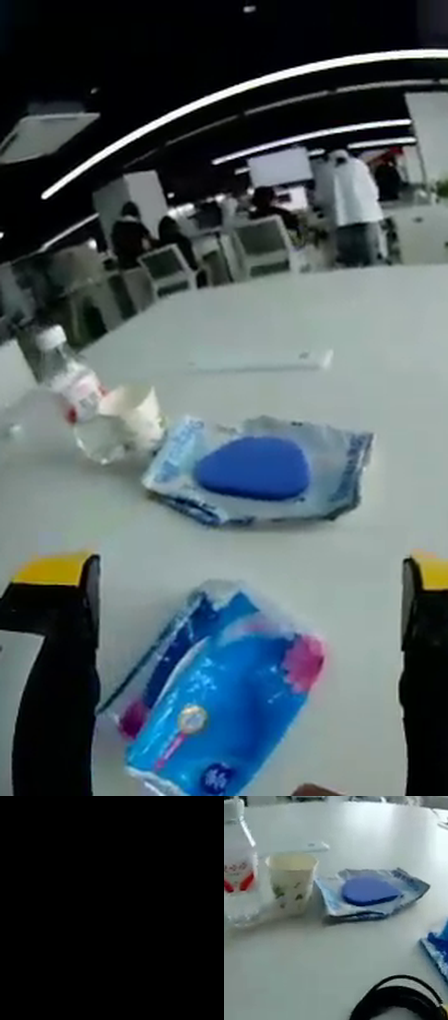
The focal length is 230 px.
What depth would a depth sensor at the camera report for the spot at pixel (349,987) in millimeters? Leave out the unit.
256
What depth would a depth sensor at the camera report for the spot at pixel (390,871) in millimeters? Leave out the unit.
479
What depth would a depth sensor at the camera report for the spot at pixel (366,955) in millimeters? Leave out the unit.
300
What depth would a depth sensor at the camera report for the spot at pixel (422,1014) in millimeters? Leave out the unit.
226
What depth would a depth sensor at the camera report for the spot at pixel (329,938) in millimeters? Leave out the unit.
318
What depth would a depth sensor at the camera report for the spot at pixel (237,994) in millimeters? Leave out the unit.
229
